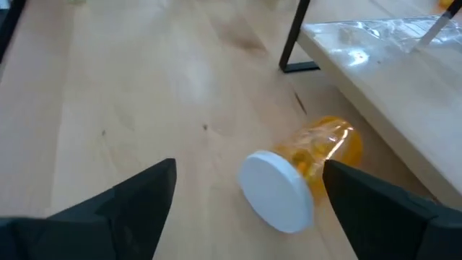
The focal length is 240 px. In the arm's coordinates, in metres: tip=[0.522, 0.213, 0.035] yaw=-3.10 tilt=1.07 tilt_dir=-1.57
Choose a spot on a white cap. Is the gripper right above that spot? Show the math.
White cap: pixel (271, 181)
Spot straight below the gripper: (242, 207)
Offset right in the image: about 0.011 m
Offset up in the image: about 0.001 m
Image right, in the arm's axes = (cos(yaw), sin(yaw)) = (cos(-3.10), sin(-3.10)) = (-0.999, -0.042)
Image up, in the arm's axes = (-sin(yaw), cos(yaw)) = (0.042, -0.999)
Move = offset right * image right + offset up * image up = 0.011 * (-0.999, -0.042) + 0.001 * (0.042, -0.999) = (-0.011, -0.001) m
New position = tip + move = (0.522, 0.213) + (-0.011, -0.001) = (0.511, 0.212) m
Length of the move = sqrt((-0.011)^2 + (-0.001)^2) = 0.011 m
Lined up (within 0.02 m)? 0.011 < 0.02, so yes
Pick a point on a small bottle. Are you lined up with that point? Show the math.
Small bottle: pixel (281, 170)
Spot straight below the gripper: (242, 207)
Offset right in the image: about 0.014 m
Offset up in the image: about -0.001 m
Image right, in the arm's axes = (cos(yaw), sin(yaw)) = (cos(-3.10), sin(-3.10)) = (-0.999, -0.042)
Image up, in the arm's axes = (-sin(yaw), cos(yaw)) = (0.042, -0.999)
Move = offset right * image right + offset up * image up = 0.014 * (-0.999, -0.042) + (-0.001) * (0.042, -0.999) = (-0.014, 0.000) m
New position = tip + move = (0.522, 0.213) + (-0.014, 0.000) = (0.508, 0.213) m
Length of the move = sqrt((-0.014)^2 + 0.000^2) = 0.014 m
Lined up (within 0.02 m)? 0.014 < 0.02, so yes
